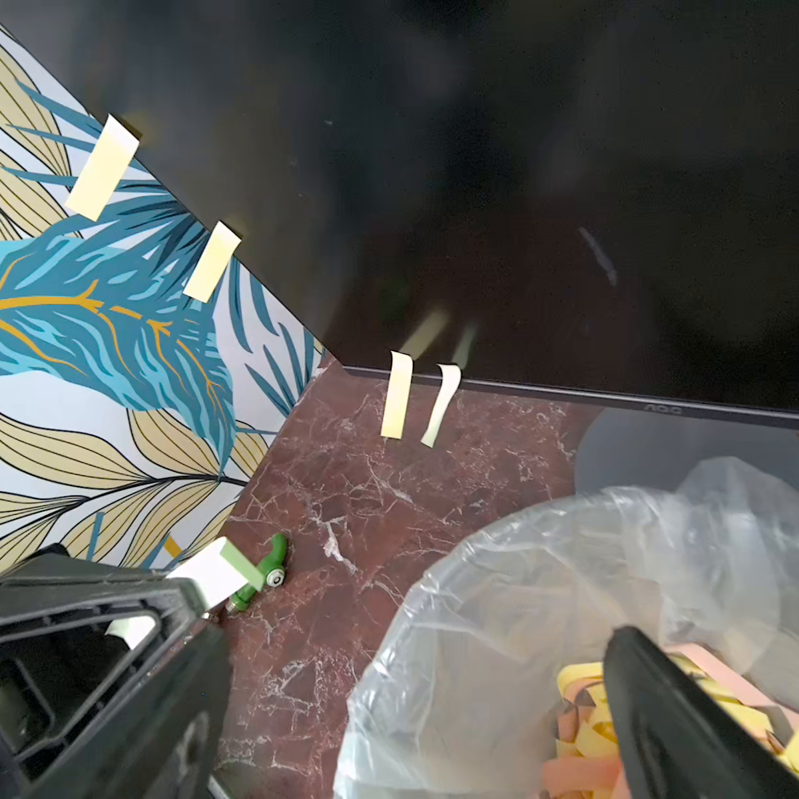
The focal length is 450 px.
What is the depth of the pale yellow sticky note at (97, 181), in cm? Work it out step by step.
Physical size ≈ 6.7 cm
Opposite edges: (81, 214), (125, 128)
Size in pixels = √((125 − 81)² + (214 − 128)²) = 97 px
Depth = focal length × physical size ÷ size in pixels = 450 × 6.7 ÷ 97 = 31.1 cm
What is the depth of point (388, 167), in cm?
22.7
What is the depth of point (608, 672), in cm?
9.6
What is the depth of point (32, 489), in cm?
56.7
